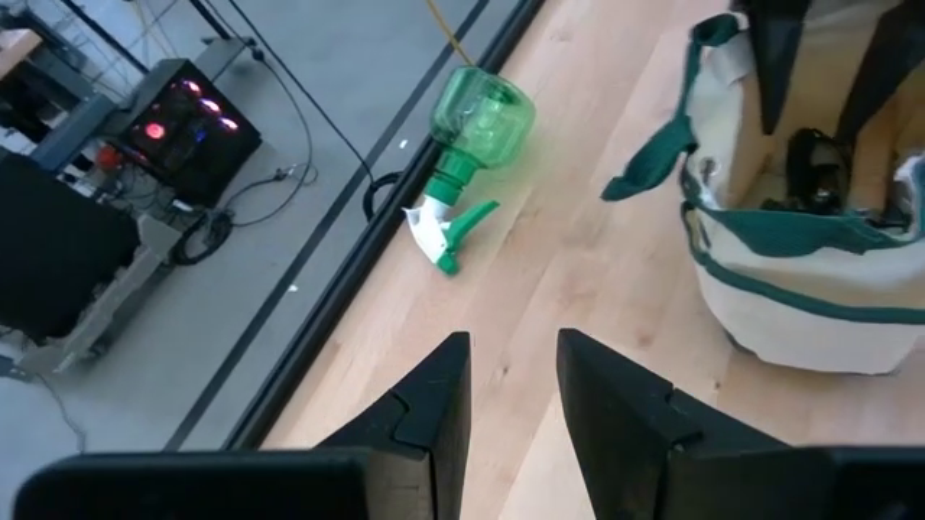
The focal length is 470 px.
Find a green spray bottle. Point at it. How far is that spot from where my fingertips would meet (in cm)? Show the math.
Where the fingertips would meet: at (509, 346), depth ≈ 11.0 cm
Green spray bottle: at (483, 116), depth ≈ 40.4 cm
Forward = object depth − fingertip depth = 40.4 − 11.0 = 29.4 cm
Right of the fingertips ≈ 0.5 cm
Down from the fingertips ≈ -14.7 cm
Total distance = √(forward² + right² + down²) = √(29.4² + 0.5² + (-14.7)²) = 32.9 cm
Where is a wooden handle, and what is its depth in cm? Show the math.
Position in the image: (872, 172)
Edges: (867, 210), (880, 109)
Size in the image = √((880 − 867)² + (210 − 109)²) = 102 px
Real size ≈ 5.2 cm
Distance = focal length × real size ÷ size in the image = 470 × 5.2 ÷ 102 = 24.0 cm
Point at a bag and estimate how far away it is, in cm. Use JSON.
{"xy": [811, 279], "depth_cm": 20.5}
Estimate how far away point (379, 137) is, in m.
2.02
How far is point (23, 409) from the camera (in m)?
1.96
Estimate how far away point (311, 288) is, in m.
1.69
